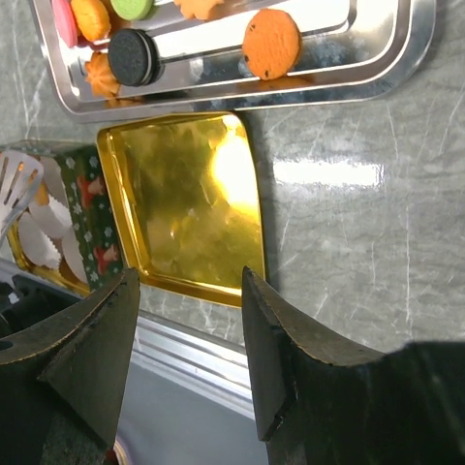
Operator: Would cropping away the left half of this picture keep the metal utensil at (x=16, y=174) in view?
Robot: No
Operator: Which side of the metal utensil at (x=16, y=174) needs a block so the orange flower cookie at (x=105, y=86) can't slide sideways into it, left or right, from the camera's view?
Robot: Right
Operator: Would the metal utensil at (x=16, y=174) have a bigger row number than the orange flower cookie at (x=105, y=86) in an image array where row 0 is the top?
Robot: Yes
Operator: To drag the orange flower cookie at (x=105, y=86) toward the centre of the photo, which way should it be pulled, right or left?
Robot: Right
